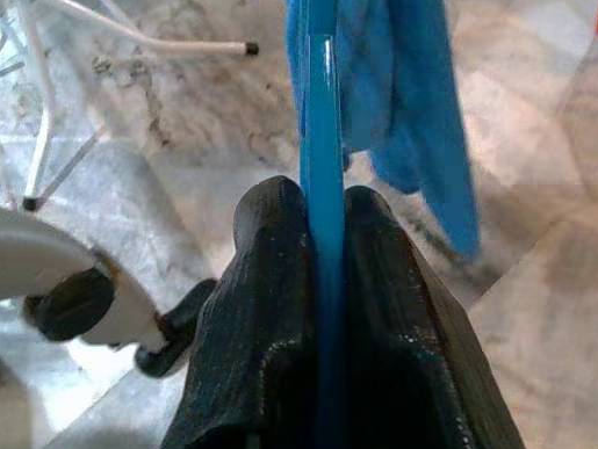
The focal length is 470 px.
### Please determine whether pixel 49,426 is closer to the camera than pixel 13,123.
yes

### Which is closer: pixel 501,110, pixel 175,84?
pixel 501,110

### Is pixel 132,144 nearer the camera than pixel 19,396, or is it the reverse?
pixel 19,396

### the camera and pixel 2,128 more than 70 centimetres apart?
yes

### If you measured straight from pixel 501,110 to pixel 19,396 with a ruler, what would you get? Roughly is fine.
99 centimetres

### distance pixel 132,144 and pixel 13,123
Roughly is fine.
36 centimetres

